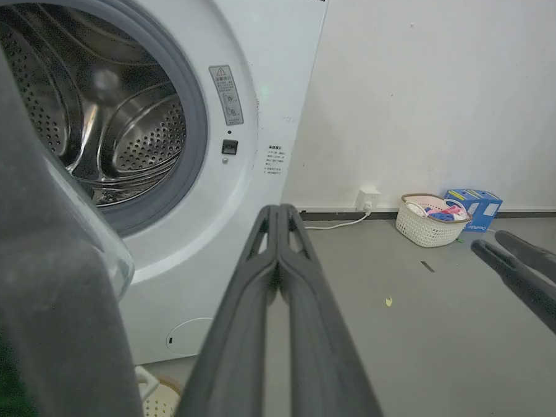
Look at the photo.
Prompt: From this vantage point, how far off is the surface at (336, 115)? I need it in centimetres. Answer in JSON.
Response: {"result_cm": 106.0}

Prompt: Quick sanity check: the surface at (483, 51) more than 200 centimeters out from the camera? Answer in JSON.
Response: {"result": false}

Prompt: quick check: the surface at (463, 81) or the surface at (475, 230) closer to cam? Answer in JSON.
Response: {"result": "surface at (463, 81)"}

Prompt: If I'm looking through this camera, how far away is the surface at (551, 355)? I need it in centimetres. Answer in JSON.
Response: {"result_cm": 88.0}

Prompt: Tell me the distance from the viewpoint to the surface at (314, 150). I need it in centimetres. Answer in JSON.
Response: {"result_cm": 110.8}

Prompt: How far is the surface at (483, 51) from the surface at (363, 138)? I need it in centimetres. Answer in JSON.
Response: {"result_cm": 57.7}

